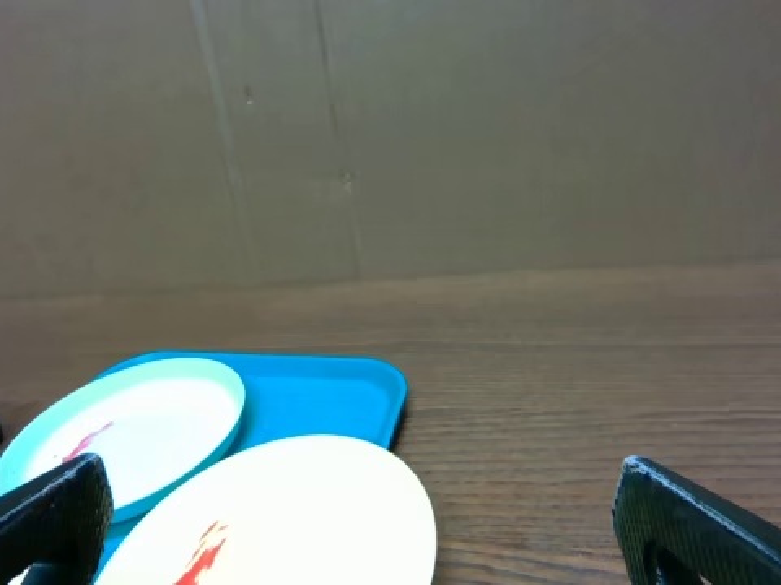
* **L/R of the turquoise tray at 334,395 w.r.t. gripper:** left
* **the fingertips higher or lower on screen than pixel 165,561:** higher
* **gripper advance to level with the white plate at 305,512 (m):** 0.159
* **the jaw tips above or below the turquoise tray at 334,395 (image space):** below
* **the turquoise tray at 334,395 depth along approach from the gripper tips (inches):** 11.3
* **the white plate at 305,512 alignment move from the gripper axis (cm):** 3.4 to the left, then 18.0 down
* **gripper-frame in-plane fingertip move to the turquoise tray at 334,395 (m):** 0.023 to the left, then 0.187 down
